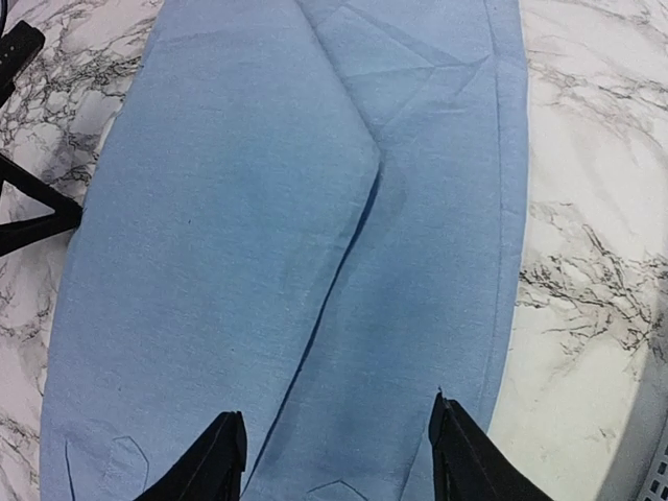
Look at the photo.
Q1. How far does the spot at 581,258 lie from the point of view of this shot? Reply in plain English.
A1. The camera sees the spot at 581,258 at a depth of 0.159 m.

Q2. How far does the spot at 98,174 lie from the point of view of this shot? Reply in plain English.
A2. The camera sees the spot at 98,174 at a depth of 0.206 m.

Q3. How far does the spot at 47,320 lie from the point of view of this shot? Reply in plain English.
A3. The camera sees the spot at 47,320 at a depth of 0.197 m.

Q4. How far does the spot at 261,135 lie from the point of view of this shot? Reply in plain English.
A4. The camera sees the spot at 261,135 at a depth of 0.185 m.

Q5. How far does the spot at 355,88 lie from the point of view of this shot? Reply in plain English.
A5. The camera sees the spot at 355,88 at a depth of 0.191 m.

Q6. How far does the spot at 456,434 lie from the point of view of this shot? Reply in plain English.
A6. The camera sees the spot at 456,434 at a depth of 0.076 m.

